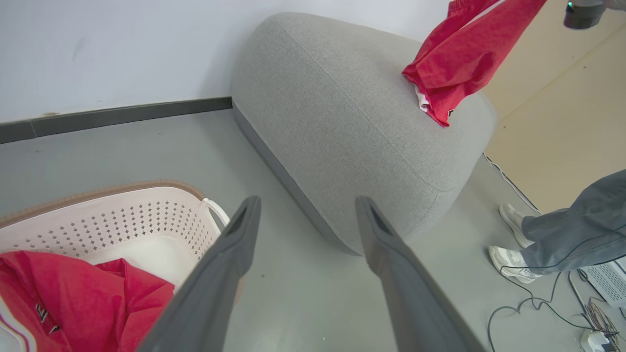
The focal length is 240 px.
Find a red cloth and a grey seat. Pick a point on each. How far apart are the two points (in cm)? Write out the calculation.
Red cloth: pixel (463, 52), depth ≈ 41.1 cm
Grey seat: pixel (342, 133), depth ≈ 43.6 cm
Gap in the image plane ≈ 25.5 cm
Depth gap = 43.6 − 41.1 = 2.5 cm
Distance = √(gap in the image plane² + depth gap²) = √(25.5² + 2.5²) = 25.6 cm
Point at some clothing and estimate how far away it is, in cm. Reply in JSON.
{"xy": [555, 236], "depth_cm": 83.1}
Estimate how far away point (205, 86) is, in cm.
61.5
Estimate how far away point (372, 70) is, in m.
0.479
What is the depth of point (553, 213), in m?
0.974
